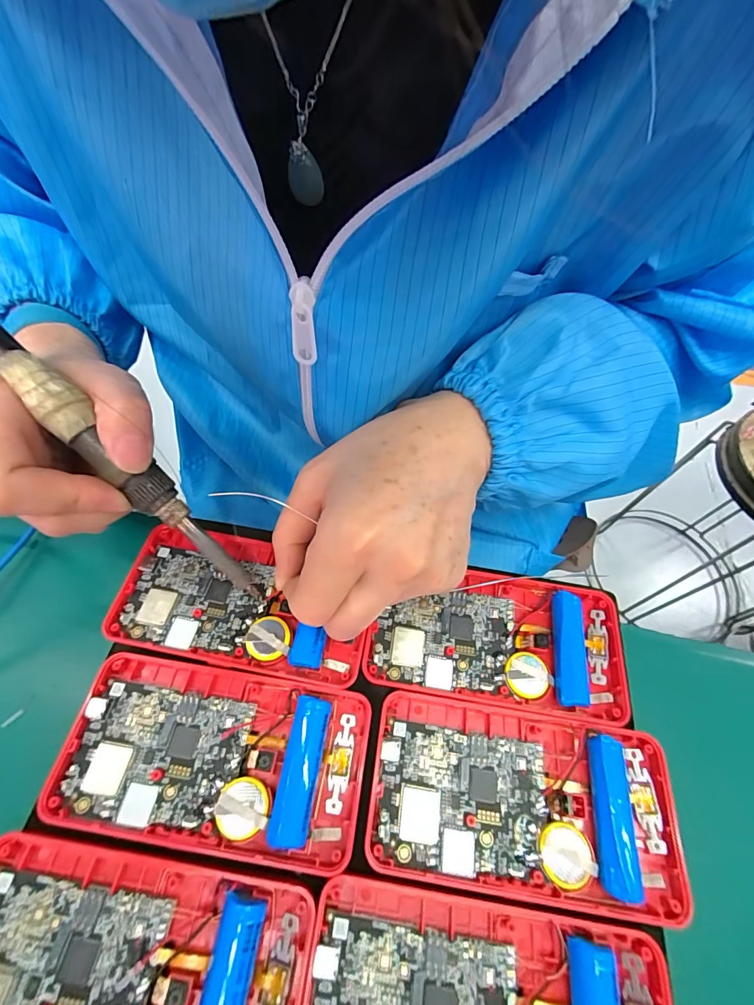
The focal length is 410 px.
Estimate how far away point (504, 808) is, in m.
0.161
